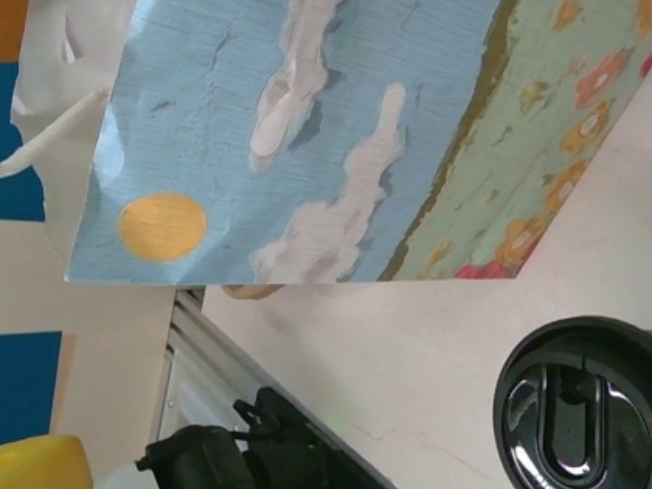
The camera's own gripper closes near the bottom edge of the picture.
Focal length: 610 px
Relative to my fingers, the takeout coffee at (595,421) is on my right.
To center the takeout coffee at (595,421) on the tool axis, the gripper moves 75 millimetres to the right and 82 millimetres down.
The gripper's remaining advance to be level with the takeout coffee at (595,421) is 100 millimetres.
